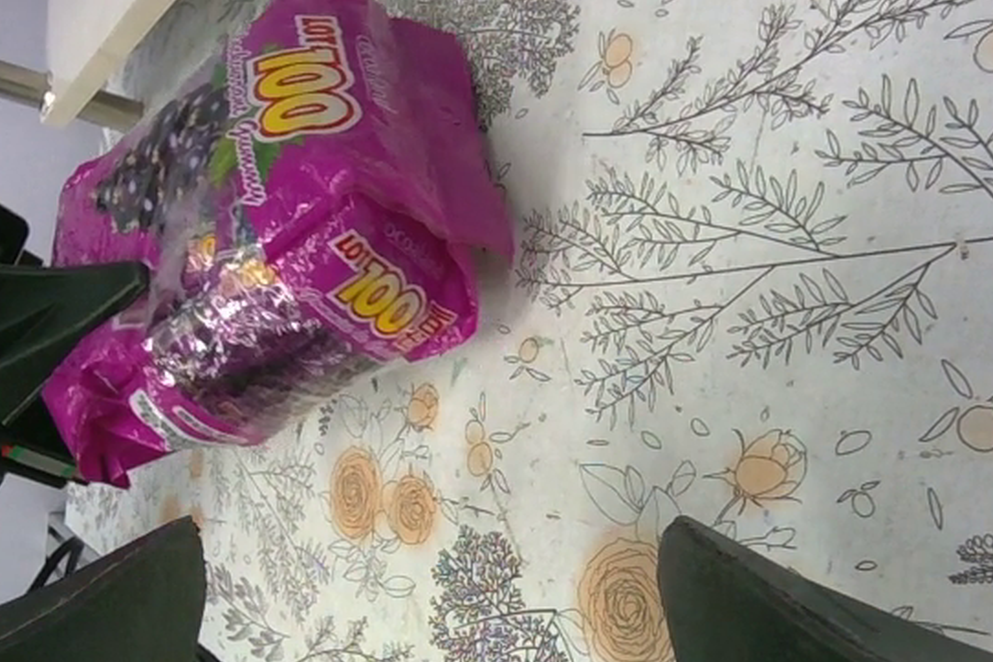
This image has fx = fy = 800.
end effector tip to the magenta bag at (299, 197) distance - 0.11 m
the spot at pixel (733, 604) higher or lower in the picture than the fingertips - lower
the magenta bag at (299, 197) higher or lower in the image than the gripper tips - higher
